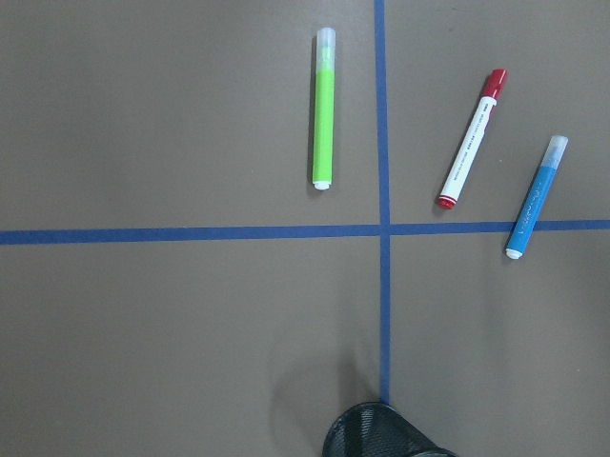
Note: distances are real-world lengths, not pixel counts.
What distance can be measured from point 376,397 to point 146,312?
21.2 cm

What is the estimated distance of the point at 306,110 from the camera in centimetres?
37.3

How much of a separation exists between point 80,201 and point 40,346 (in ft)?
0.352

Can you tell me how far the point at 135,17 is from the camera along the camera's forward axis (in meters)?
0.331

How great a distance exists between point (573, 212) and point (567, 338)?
0.131m

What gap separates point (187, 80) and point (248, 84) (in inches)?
1.88

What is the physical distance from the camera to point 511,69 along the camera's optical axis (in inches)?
17.08

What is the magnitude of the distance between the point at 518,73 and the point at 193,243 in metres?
0.354

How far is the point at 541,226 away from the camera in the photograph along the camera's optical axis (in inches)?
17.62

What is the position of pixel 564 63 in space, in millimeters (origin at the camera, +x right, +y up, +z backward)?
(267, 172, -454)

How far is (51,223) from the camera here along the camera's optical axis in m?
0.316

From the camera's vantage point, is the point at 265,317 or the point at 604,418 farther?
the point at 604,418

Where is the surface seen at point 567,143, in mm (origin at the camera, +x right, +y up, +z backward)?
(271, 90, -456)

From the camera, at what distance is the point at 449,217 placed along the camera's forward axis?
0.415m

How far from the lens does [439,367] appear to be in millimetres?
414

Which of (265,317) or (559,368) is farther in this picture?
(559,368)

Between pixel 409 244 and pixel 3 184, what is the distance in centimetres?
32.3

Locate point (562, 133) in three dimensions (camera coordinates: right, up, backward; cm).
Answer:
(26.5, 9.9, -45.4)

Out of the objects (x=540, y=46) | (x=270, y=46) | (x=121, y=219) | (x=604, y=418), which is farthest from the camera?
(x=604, y=418)

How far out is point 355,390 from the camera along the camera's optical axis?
389 mm

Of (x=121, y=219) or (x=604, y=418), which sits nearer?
(x=121, y=219)

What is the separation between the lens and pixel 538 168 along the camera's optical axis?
0.445 m

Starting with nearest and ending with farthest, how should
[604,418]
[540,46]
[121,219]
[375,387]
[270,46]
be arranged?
[121,219] < [270,46] < [375,387] < [540,46] < [604,418]
